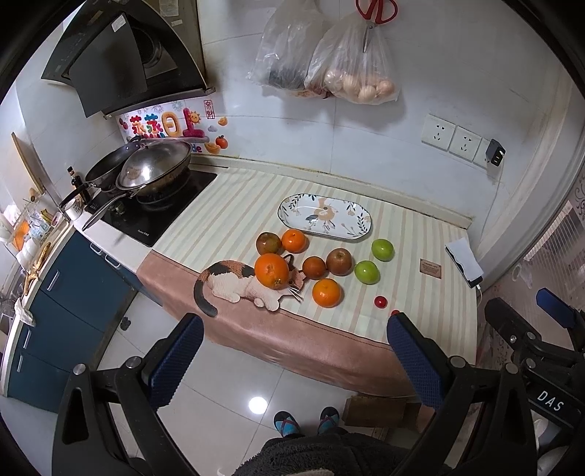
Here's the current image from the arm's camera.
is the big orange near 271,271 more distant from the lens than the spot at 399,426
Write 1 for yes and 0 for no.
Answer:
0
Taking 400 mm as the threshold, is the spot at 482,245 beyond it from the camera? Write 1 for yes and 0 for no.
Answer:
1
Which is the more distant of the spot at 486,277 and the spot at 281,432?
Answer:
The spot at 281,432, it's more distant.
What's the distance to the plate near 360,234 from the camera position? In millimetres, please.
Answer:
That's 611 mm.
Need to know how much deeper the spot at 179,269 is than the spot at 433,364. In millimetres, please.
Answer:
by 504 mm
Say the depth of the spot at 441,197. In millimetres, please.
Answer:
I'd say 629 mm.
